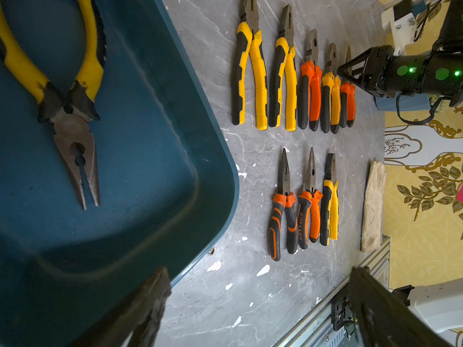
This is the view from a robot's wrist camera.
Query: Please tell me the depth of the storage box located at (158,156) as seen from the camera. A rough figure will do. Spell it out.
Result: nineteen centimetres
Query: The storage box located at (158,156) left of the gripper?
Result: yes
